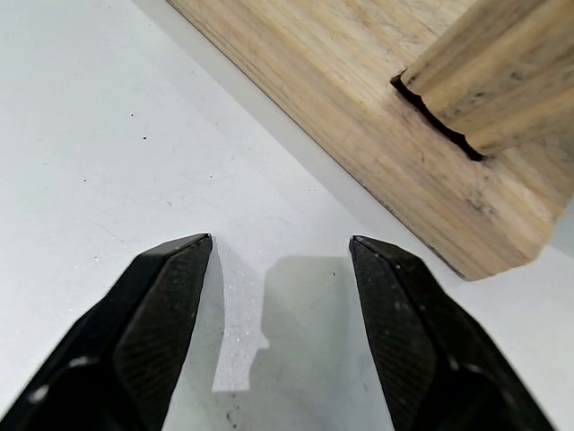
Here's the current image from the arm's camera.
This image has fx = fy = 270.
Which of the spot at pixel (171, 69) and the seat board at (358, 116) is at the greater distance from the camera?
The spot at pixel (171, 69).
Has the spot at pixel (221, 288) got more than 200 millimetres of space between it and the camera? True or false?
False.
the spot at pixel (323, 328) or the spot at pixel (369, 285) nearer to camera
The spot at pixel (369, 285).
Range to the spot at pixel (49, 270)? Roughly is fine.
95 millimetres.
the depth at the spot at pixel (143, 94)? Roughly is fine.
122 millimetres.
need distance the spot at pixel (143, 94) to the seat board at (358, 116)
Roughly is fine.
95 millimetres.
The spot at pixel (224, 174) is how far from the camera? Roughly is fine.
115 millimetres.
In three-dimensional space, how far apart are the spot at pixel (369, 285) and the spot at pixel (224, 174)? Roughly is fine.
74 millimetres.
